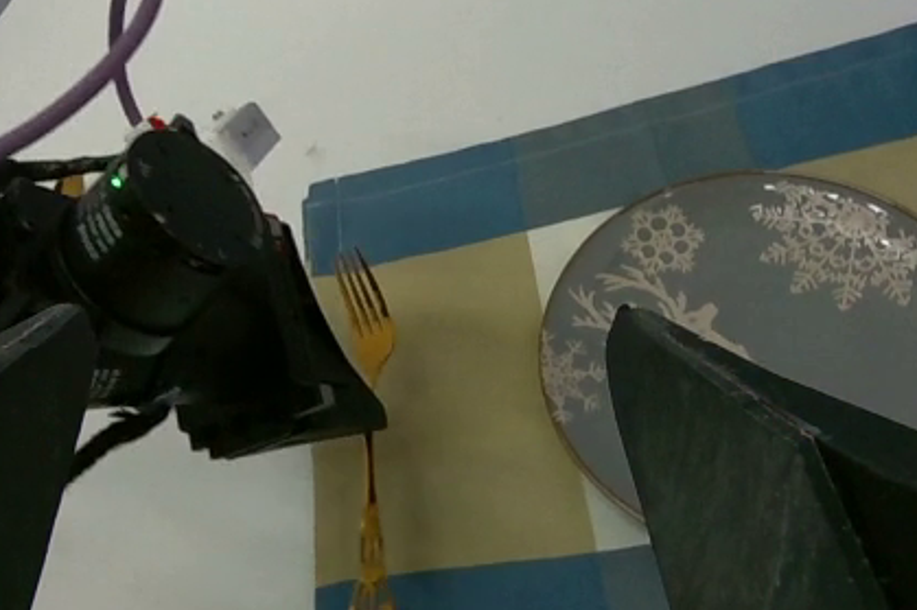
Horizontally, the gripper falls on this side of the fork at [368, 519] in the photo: left
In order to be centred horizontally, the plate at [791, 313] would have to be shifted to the left.
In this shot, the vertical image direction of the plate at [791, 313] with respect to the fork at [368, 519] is up.
